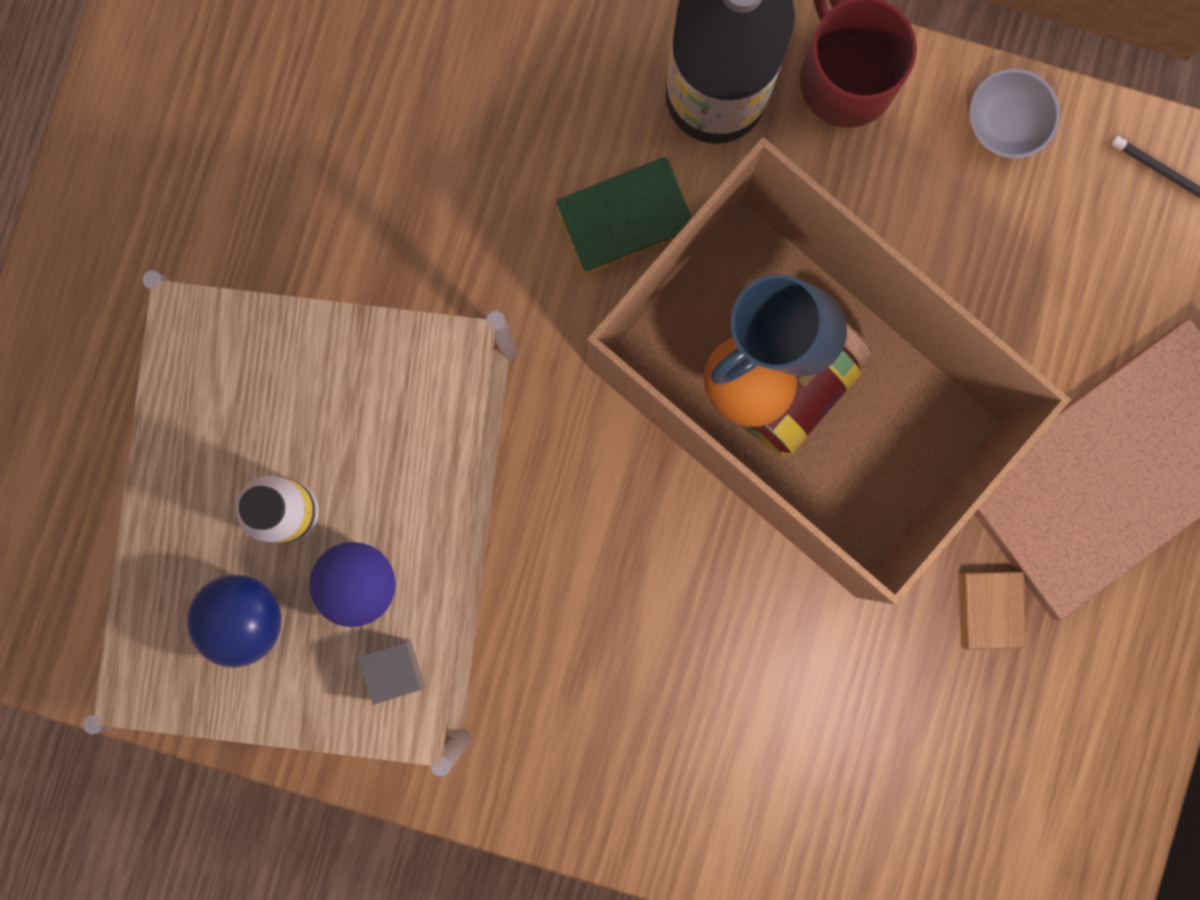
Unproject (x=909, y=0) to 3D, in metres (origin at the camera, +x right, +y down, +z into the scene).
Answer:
(0.401, -0.583, 2.434)

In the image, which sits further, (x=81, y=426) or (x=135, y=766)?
(x=135, y=766)

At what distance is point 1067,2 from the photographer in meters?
2.350

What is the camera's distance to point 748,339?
1.423 meters

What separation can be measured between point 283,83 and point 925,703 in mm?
766

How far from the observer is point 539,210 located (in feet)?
5.306

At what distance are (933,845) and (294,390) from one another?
2.179ft

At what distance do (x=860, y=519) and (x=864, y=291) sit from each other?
0.195 meters

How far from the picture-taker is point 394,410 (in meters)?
1.387

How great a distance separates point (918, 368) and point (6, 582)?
0.800 m

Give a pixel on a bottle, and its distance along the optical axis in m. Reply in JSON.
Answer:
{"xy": [277, 509], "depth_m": 1.272}

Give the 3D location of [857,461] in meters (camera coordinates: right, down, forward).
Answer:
(0.220, 0.010, 1.602)

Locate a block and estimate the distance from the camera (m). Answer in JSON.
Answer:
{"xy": [992, 610], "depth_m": 1.566}

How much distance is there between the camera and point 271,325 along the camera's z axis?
4.561 feet

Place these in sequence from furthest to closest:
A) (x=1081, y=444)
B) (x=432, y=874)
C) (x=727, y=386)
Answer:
(x=432, y=874) → (x=1081, y=444) → (x=727, y=386)

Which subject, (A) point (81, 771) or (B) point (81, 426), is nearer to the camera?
(B) point (81, 426)

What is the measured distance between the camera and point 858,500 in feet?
5.251

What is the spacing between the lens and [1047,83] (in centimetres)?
160.0

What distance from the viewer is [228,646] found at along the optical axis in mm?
1315
